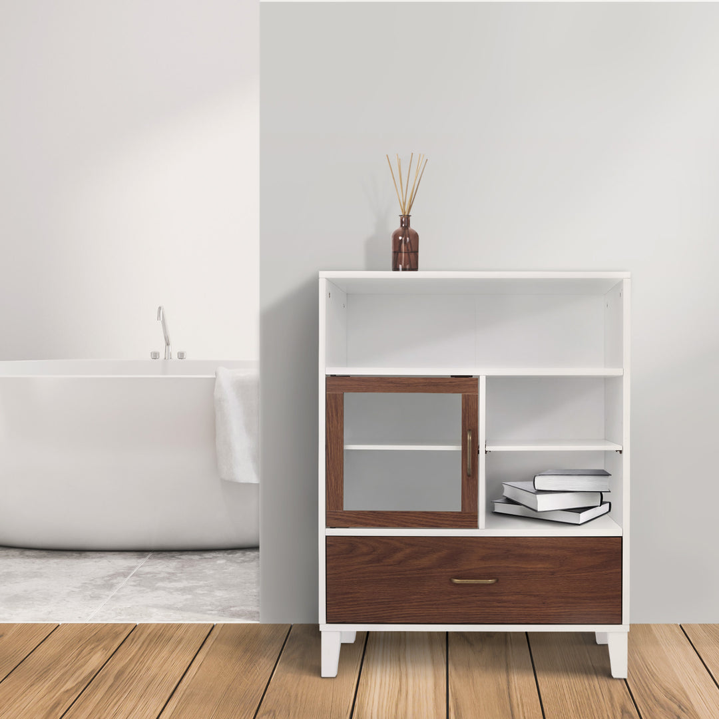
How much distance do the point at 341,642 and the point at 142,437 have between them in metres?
1.10

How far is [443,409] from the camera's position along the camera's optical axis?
1562 mm

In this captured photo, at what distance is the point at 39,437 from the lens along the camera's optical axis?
2484mm

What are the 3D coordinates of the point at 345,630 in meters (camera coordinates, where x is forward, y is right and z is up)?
(1.56, -0.03, -0.60)

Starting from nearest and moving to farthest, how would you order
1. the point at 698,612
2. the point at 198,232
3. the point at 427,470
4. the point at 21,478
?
the point at 427,470 < the point at 698,612 < the point at 21,478 < the point at 198,232

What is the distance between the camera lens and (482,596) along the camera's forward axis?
1565 mm

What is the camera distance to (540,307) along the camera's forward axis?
73.4 inches

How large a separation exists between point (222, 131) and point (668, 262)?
2.47m

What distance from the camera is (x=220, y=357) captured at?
3.59 meters

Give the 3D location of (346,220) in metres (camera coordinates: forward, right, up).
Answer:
(1.88, -0.03, 0.37)

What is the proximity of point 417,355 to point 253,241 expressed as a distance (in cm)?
192

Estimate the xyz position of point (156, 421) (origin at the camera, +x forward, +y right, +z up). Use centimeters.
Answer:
(247, -71, -22)

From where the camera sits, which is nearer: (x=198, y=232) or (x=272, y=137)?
(x=272, y=137)

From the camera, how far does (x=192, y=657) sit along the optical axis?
1.68 meters

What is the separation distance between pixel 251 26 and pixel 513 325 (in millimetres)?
2523

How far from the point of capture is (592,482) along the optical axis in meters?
1.66

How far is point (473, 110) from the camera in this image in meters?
1.87

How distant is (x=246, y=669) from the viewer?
1.62 m

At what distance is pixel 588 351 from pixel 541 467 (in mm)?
330

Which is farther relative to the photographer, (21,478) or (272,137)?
(21,478)

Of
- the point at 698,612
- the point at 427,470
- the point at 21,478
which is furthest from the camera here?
the point at 21,478

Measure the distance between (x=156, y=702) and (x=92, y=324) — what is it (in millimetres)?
2473

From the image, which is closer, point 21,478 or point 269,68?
point 269,68
